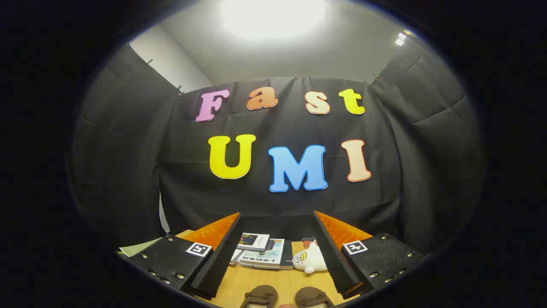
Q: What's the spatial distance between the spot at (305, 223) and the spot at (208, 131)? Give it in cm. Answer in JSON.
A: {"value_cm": 94.4}
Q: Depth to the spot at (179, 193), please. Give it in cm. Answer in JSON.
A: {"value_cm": 81.0}
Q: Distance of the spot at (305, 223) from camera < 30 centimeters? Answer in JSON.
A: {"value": false}
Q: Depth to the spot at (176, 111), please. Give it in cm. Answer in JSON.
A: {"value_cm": 92.6}
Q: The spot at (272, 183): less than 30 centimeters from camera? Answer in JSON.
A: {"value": false}
